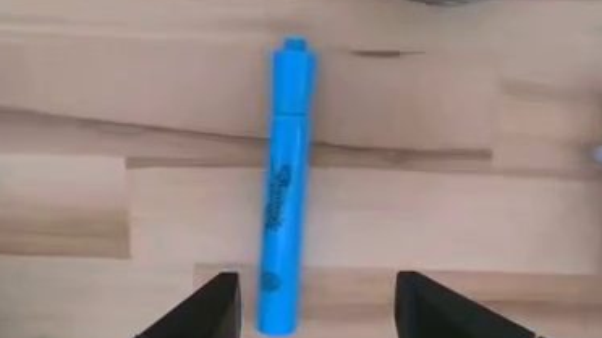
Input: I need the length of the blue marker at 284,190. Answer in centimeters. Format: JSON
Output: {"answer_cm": 12.2}
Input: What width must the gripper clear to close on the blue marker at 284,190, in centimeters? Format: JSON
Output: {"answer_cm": 1.6}
